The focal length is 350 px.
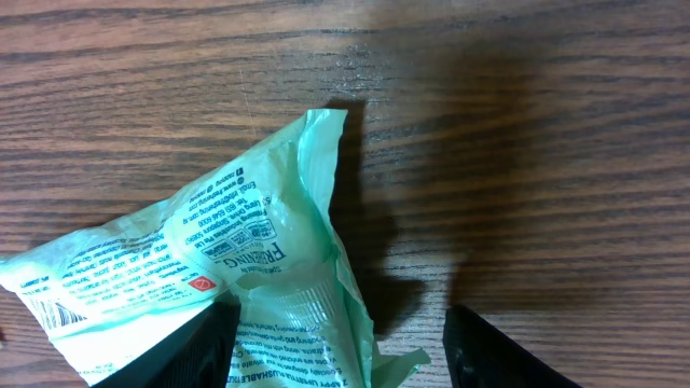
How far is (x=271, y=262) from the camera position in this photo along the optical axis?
0.083 metres

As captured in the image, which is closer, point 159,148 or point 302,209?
point 302,209

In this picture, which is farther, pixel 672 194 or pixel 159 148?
pixel 159 148

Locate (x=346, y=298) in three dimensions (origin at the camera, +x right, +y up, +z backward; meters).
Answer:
(0.001, -0.026, -0.086)

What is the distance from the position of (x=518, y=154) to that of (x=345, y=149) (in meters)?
0.041

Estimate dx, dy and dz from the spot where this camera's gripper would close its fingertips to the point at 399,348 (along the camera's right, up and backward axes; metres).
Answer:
(0.018, -0.014, -0.015)

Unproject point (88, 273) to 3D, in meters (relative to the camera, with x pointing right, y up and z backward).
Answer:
(-0.073, -0.023, -0.101)

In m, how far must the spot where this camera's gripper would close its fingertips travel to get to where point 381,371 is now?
0.023

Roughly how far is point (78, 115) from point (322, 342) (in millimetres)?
96

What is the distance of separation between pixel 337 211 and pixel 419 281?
0.102 ft

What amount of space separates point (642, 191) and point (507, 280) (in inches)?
1.46

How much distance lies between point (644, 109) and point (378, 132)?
57 mm

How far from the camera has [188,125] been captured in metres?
0.097

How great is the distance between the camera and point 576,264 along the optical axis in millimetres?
89

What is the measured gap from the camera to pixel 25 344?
151 millimetres

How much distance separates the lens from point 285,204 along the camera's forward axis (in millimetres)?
77

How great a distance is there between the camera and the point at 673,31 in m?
0.068

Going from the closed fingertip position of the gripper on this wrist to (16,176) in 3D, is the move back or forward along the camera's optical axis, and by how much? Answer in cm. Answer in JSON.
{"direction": "forward", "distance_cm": 2.1}

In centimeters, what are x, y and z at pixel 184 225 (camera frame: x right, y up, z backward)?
(-3.9, -0.8, -8.6)

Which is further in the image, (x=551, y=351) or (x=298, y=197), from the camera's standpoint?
(x=551, y=351)

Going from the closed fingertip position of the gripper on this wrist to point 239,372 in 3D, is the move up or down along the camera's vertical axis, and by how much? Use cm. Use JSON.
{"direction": "down", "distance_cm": 1.7}

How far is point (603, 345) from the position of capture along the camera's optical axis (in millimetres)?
95

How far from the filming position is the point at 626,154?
77mm

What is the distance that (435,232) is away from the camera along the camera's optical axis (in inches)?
3.67
